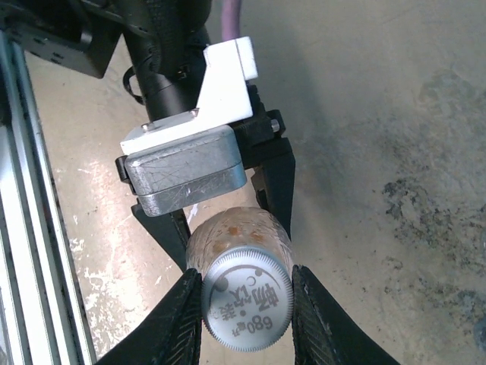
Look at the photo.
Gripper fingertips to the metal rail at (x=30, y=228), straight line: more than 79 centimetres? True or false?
false
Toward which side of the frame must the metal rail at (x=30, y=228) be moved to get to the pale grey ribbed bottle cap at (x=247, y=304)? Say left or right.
right
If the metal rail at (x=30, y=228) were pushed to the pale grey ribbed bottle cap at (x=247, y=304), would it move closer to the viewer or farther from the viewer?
closer
